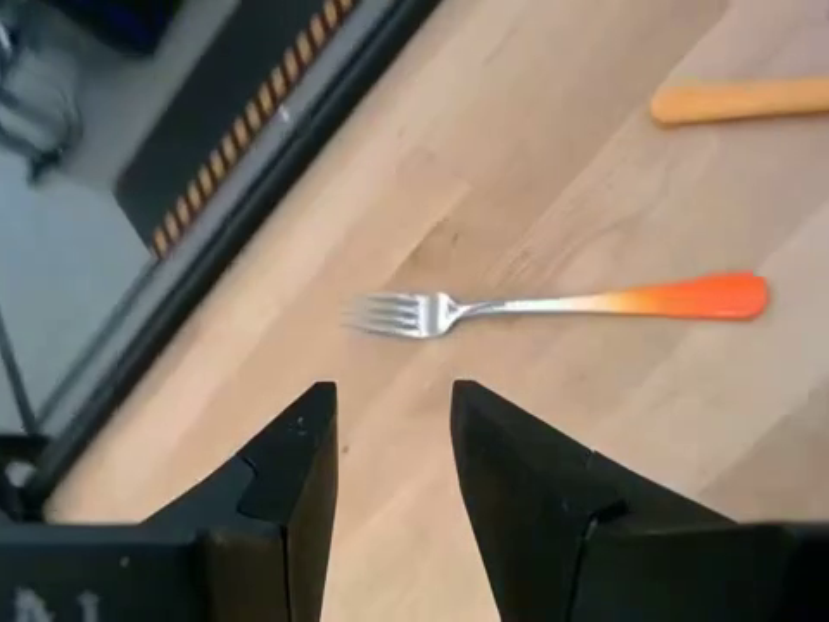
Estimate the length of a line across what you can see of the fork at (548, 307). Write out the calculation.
Real span ≈ 21.0 cm
Opposite edges: (349, 319), (768, 294)
Span in the image = √((768 − 349)² + (319 − 294)²) = 420 px
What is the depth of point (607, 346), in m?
0.266
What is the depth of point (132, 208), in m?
2.000
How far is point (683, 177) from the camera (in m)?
0.266
